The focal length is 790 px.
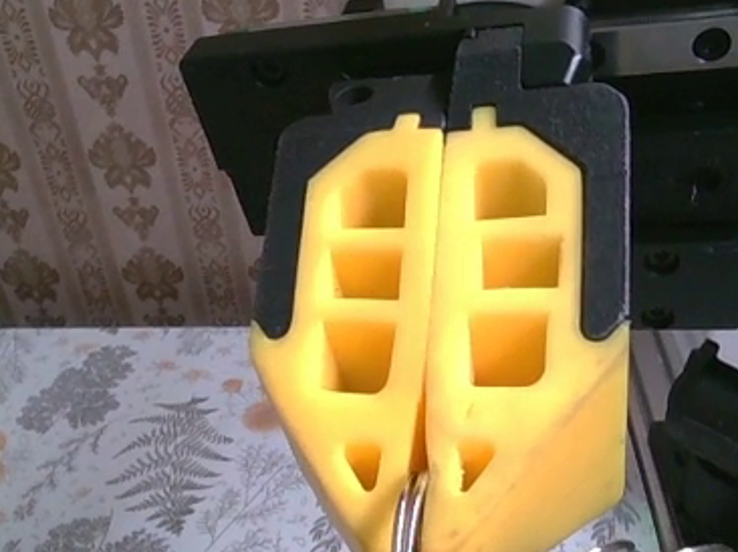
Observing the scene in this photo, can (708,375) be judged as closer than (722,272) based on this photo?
No

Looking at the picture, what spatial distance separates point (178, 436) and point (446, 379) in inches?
23.97

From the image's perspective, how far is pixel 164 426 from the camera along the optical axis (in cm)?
68.0

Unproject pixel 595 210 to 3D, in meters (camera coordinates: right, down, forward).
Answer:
(0.030, -0.009, 0.104)

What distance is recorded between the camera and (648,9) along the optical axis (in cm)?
13.2

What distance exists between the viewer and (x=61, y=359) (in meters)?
0.774

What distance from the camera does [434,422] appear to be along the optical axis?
96mm

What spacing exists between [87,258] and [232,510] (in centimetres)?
38.6

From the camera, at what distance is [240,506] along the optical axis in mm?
595

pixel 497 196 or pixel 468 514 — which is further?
pixel 497 196

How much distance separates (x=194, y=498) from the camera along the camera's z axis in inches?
23.79

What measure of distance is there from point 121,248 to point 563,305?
80.0 cm

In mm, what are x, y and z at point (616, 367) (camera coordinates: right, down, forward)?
(30, 11, 95)

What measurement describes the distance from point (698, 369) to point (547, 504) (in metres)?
0.418

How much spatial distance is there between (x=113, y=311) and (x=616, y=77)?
0.826 meters

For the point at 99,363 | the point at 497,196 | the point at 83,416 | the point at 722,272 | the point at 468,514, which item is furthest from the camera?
the point at 99,363

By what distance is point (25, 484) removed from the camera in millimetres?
631

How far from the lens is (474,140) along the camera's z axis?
0.376ft

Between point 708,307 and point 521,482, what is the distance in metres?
0.080

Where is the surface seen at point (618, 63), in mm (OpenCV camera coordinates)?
(43, -36, 136)

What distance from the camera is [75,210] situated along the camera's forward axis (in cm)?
82.4

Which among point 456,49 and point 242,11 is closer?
point 456,49

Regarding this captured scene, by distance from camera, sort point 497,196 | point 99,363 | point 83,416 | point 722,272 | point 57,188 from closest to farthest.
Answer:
1. point 497,196
2. point 722,272
3. point 83,416
4. point 99,363
5. point 57,188
